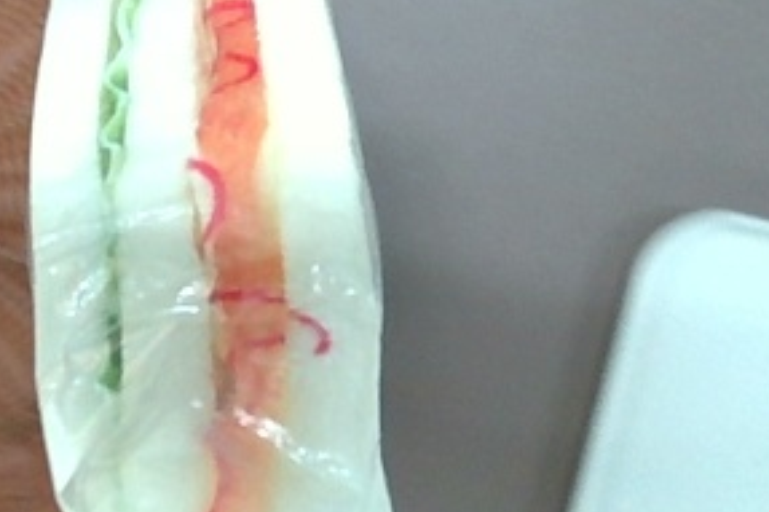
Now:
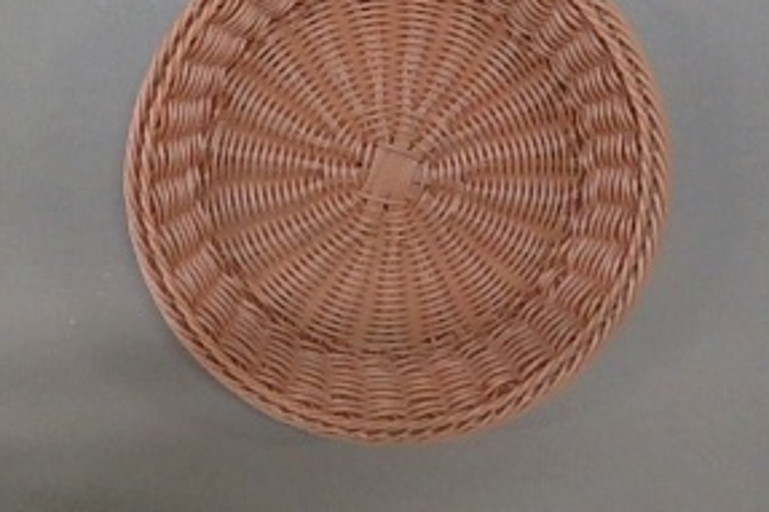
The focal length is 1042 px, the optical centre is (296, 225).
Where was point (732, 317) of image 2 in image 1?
out of view
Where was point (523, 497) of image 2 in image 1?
out of view
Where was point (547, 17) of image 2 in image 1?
hidden
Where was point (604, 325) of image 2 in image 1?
hidden
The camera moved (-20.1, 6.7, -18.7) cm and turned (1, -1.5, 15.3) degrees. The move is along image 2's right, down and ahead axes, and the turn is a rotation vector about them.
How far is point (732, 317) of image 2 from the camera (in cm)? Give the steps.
In image 1: out of view, so can't triangulate
Estimated depth ≈ 62.8 cm
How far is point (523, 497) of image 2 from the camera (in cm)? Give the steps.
In image 1: out of view, so can't triangulate
Estimated depth ≈ 64.4 cm
